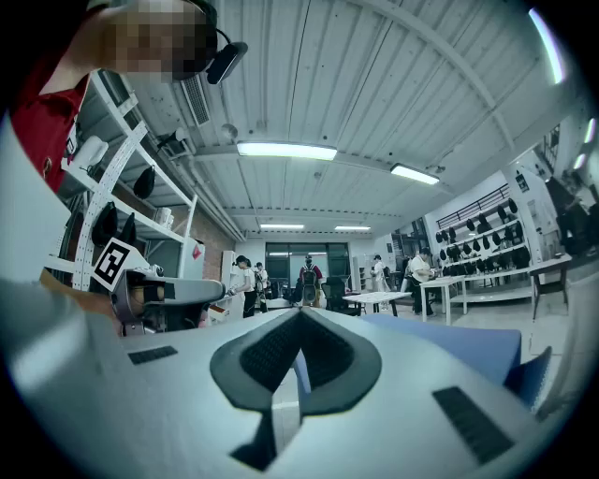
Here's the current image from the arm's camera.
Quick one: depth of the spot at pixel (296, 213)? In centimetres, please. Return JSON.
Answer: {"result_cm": 384.4}
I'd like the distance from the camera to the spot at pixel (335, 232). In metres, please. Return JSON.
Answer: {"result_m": 5.077}
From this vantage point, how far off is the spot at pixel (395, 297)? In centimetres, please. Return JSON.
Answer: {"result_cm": 152.2}
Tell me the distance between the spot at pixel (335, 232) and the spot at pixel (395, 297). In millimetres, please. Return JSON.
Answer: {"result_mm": 3683}
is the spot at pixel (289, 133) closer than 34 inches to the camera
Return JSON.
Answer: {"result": false}
